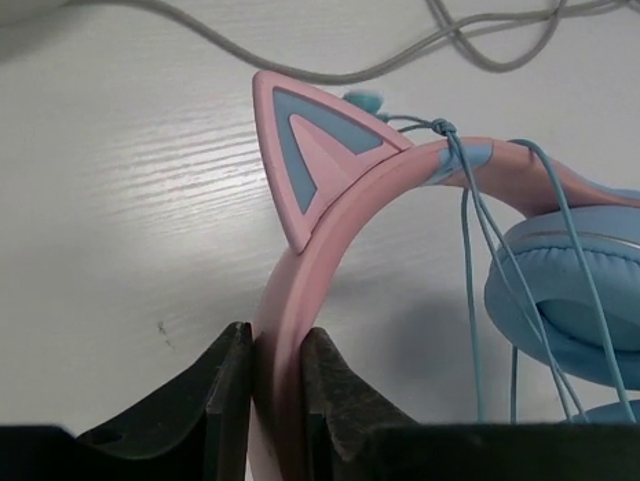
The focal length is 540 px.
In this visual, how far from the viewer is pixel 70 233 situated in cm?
22.8

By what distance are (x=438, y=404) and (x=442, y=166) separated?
5.74 inches

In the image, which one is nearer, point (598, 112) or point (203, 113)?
point (203, 113)

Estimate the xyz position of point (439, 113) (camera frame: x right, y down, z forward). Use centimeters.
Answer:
(6.5, -6.9, 30.3)

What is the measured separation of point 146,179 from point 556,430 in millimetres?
233

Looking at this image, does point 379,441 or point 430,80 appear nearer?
point 379,441

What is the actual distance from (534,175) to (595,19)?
0.227m

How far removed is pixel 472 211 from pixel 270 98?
176 millimetres

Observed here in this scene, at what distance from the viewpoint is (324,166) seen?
15.5 cm

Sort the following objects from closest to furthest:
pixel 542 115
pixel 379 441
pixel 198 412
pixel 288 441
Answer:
1. pixel 379 441
2. pixel 198 412
3. pixel 288 441
4. pixel 542 115

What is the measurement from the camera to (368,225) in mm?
275

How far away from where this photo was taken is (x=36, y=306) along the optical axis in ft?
0.716

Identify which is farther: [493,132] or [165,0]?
[493,132]

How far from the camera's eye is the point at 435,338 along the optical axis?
0.906 feet

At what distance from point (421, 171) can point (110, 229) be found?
0.141 metres

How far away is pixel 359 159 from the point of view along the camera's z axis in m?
0.161

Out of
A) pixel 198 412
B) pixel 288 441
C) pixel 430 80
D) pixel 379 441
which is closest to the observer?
pixel 379 441

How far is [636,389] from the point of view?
201 millimetres

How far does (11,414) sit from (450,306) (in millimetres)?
210

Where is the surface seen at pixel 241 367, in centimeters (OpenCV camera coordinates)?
(-1.7, 2.7, 11.2)

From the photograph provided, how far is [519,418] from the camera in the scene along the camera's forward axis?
0.931 feet

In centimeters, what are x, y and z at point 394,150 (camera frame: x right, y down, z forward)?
(2.2, -2.7, 16.7)

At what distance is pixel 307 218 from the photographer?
14.6cm
